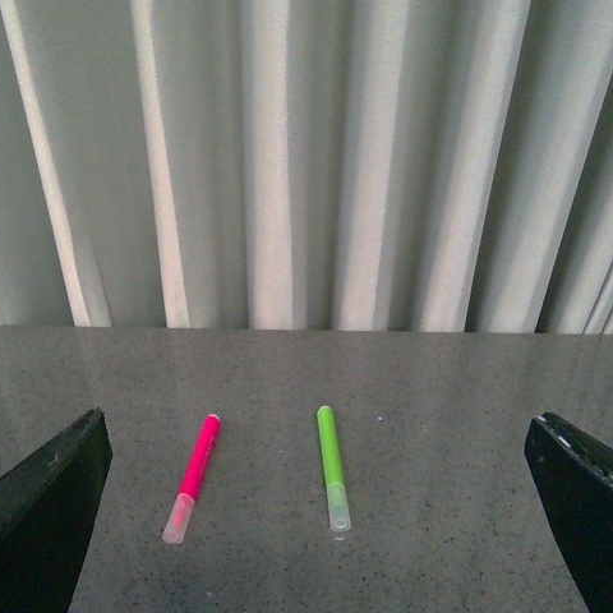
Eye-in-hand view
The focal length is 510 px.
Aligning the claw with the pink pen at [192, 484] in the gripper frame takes three inches left and ten inches down.
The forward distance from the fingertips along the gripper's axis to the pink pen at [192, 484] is nine inches.
